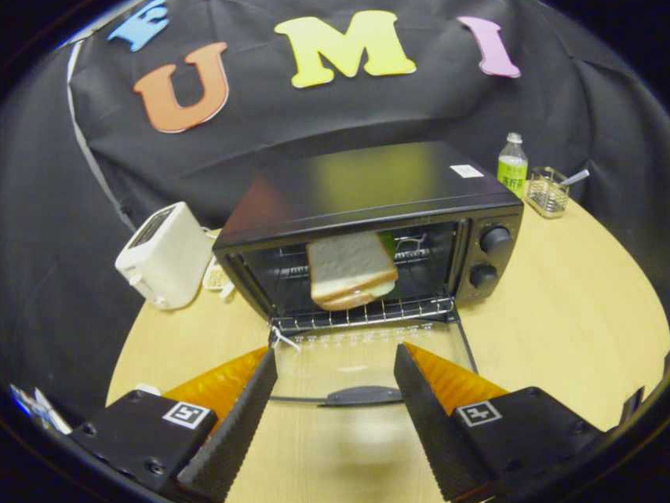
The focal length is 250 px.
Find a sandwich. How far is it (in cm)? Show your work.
Location: (351, 269)
Edge pixels: (310, 277), (395, 265)
Apparent size = sqrt((395 - 310)**2 + (277 - 265)**2) = 86 px
Physical size ~ 10.4 cm
Depth = focal length * physical size / apparent size = 250 * 10.4 / 86 = 30.2 cm
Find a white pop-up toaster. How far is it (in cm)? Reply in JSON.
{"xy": [165, 253], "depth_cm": 39.7}
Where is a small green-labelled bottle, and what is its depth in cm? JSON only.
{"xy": [511, 165], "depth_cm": 37.9}
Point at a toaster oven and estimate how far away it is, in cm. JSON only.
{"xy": [369, 224], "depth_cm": 22.5}
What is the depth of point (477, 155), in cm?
65.7
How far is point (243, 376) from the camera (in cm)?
10.9
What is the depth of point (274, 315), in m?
0.336
